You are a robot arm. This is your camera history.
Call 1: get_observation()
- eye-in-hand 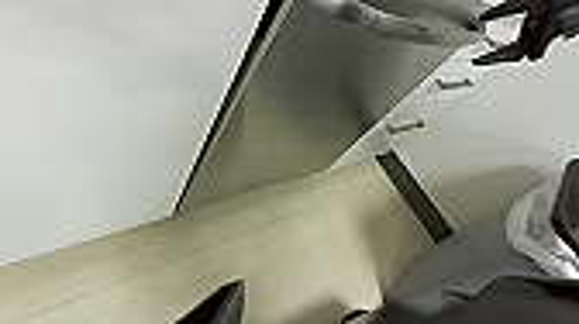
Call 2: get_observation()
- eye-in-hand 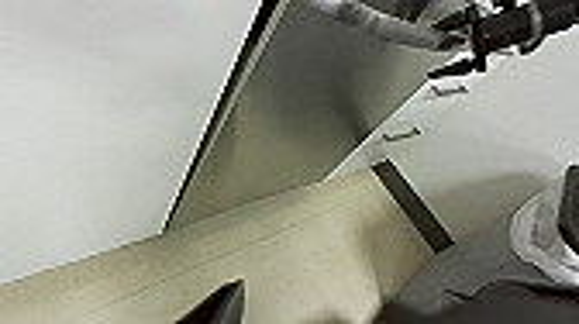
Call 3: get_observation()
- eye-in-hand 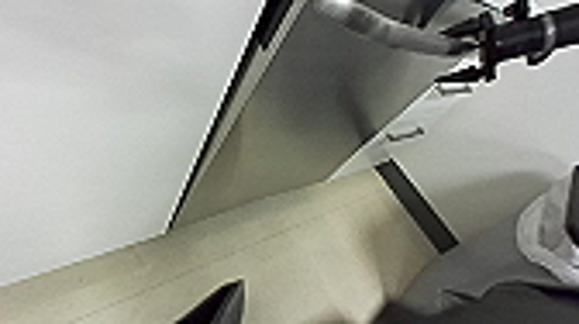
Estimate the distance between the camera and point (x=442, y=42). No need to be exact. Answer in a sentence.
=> The z-distance from the camera to point (x=442, y=42) is 50 centimetres.
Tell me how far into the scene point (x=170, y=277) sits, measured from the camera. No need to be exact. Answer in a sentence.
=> Along the camera's viewing axis, point (x=170, y=277) is 85 centimetres out.
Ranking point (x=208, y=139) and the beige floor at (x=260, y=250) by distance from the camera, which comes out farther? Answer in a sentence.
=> Out of point (x=208, y=139) and the beige floor at (x=260, y=250), the one further from the camera is the beige floor at (x=260, y=250).
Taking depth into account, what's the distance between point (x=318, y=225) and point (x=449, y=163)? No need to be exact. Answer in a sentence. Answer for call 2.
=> Between point (x=318, y=225) and point (x=449, y=163), the distance is 64 centimetres.
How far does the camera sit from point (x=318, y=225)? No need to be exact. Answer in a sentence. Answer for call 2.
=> Measured from the camera, point (x=318, y=225) is 122 centimetres away.
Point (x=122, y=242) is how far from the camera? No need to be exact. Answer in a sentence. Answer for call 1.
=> Along the camera's viewing axis, point (x=122, y=242) is 86 centimetres out.
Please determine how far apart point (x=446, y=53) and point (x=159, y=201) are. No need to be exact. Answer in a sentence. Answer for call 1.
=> The estimated distance from point (x=159, y=201) to point (x=446, y=53) is 82 centimetres.
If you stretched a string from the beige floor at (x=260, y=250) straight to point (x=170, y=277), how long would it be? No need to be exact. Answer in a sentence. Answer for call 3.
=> The beige floor at (x=260, y=250) and point (x=170, y=277) sit about 29 centimetres from each other.
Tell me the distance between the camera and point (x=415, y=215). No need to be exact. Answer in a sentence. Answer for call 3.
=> The range from the camera to point (x=415, y=215) is 151 centimetres.
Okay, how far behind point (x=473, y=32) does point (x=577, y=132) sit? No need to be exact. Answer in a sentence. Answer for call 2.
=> With point (x=473, y=32) set to zero depth, point (x=577, y=132) sits at 51 centimetres.
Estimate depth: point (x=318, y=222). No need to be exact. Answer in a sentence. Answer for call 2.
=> The scene depth at point (x=318, y=222) is 123 centimetres.
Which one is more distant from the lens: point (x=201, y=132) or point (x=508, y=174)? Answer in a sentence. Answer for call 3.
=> Ranking point (x=201, y=132) and point (x=508, y=174) by depth, the farther comes out as point (x=508, y=174).
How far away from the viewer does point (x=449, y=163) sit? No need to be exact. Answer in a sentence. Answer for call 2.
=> Along the camera's viewing axis, point (x=449, y=163) is 135 centimetres out.
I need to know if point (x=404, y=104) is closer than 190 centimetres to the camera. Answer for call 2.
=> yes
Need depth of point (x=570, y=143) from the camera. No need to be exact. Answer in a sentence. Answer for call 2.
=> The scene depth at point (x=570, y=143) is 105 centimetres.
